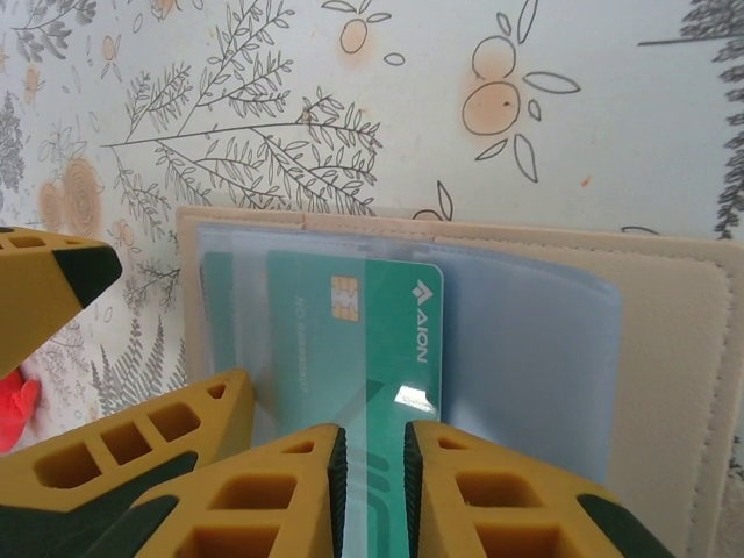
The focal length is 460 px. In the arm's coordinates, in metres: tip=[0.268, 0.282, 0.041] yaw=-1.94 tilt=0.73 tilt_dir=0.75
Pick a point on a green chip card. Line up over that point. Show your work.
Green chip card: at (350, 337)
Going straight down, the gripper lands at: (425, 412)
Offset right in the picture ≈ -0.022 m
Offset up in the picture ≈ 0.015 m
Picture right, in the arm's axes = (cos(yaw), sin(yaw)) = (cos(-1.94), sin(-1.94)) = (-0.361, -0.933)
Picture up, in the arm's axes = (-sin(yaw), cos(yaw)) = (0.933, -0.361)
Move = offset right × picture right + offset up × picture up = -0.022 × (-0.361, -0.933) + 0.015 × (0.933, -0.361) = (0.022, 0.015) m
Goal = tip + move = (0.268, 0.282) + (0.022, 0.015) = (0.290, 0.297) m
Distance to move = √(0.022² + 0.015²) = 0.027 m
Already lined up (within 0.02 m)? 0.027 ≥ 0.02, so no
